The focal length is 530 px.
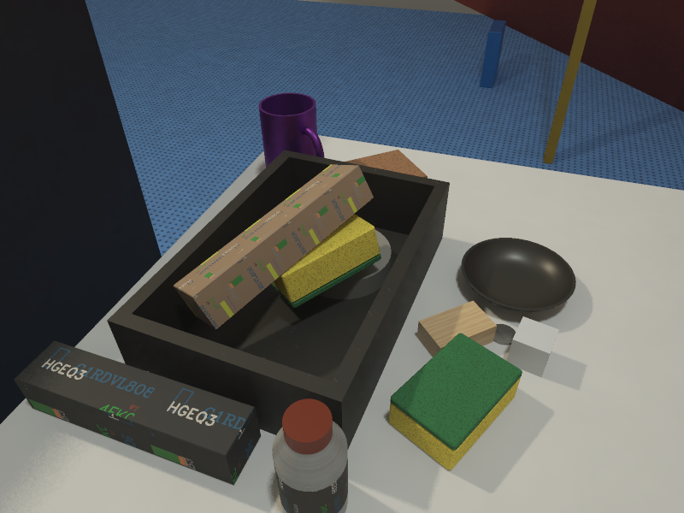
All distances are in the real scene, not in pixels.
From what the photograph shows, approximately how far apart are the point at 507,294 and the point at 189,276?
310 mm

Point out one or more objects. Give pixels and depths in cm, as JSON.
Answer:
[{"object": "coin", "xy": [504, 334], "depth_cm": 49.4}, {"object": "bowl", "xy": [518, 274], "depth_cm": 55.6}, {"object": "box", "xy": [143, 409], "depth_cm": 39.1}, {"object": "block", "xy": [454, 325], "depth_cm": 47.7}]

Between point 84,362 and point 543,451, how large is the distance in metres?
0.369

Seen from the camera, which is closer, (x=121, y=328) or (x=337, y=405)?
(x=337, y=405)

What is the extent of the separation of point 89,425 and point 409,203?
37.6 centimetres

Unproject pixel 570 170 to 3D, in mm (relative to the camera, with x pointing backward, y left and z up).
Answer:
(-2461, -1067, 401)

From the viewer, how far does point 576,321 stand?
0.508m

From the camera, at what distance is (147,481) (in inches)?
15.35

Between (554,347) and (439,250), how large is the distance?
16.8 centimetres

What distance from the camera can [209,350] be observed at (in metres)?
0.389

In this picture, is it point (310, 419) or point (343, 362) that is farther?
point (343, 362)

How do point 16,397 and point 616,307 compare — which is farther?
point 16,397

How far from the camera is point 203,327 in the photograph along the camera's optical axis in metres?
0.505

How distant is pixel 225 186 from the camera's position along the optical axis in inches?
94.12

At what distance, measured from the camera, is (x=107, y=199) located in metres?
0.963

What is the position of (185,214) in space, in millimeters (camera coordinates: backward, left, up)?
(-2226, 662, 179)

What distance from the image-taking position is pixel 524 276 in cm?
55.4

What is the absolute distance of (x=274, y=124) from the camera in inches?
24.52
